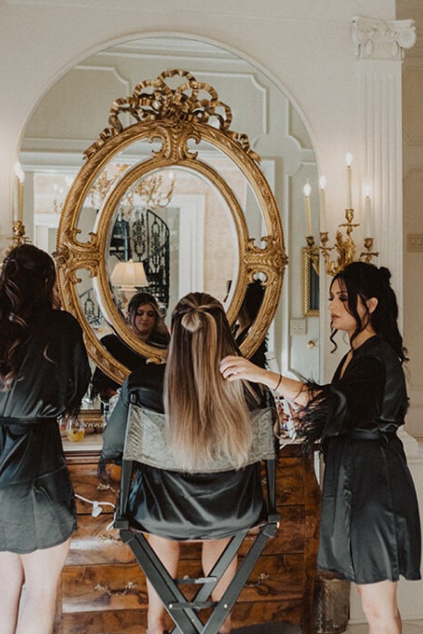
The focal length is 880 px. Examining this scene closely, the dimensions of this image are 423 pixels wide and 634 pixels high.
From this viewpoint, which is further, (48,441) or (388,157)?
(388,157)

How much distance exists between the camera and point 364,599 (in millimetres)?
2861

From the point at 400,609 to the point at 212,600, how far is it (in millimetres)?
1469

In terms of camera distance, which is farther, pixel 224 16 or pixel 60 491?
pixel 224 16

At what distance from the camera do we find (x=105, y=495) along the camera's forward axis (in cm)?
352

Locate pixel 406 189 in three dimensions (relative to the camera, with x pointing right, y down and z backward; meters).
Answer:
(1.28, -0.83, -5.67)

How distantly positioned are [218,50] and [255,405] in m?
1.91

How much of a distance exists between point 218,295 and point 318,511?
1.07 metres

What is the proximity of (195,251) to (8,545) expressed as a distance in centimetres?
157

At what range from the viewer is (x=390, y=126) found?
4.15 metres

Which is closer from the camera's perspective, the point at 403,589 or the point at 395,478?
the point at 395,478

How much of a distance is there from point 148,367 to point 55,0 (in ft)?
6.37

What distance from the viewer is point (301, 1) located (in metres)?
4.13

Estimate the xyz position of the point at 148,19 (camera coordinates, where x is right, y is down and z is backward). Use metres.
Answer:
(-0.29, -1.36, -4.05)

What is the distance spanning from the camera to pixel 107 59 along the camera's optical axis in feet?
13.2

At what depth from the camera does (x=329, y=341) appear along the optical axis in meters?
4.13

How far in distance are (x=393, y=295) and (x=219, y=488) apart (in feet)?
2.83

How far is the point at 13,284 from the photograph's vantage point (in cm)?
299

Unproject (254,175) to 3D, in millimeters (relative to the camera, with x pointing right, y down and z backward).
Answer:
(200, -656, -4048)

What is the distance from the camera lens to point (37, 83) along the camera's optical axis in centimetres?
396

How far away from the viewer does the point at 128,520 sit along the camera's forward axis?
2.91 metres
